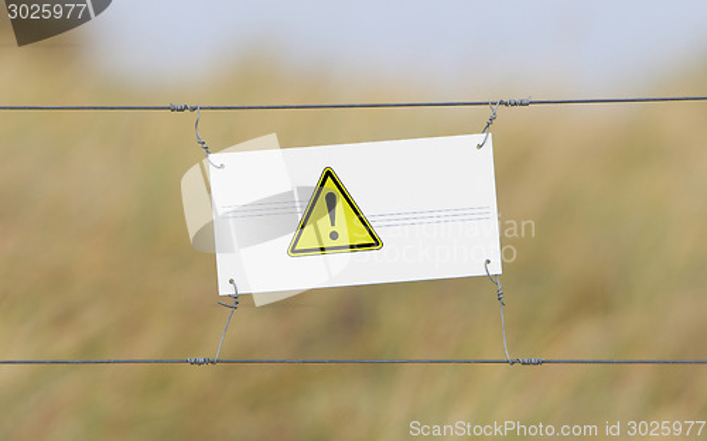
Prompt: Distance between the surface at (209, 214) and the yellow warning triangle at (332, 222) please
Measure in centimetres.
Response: Estimated: 11.0 cm.

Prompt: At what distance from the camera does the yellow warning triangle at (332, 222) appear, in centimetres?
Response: About 83.9 cm.

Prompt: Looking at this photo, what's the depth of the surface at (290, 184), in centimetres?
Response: Approximately 84.5 cm.

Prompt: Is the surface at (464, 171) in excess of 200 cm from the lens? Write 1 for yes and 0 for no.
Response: 0

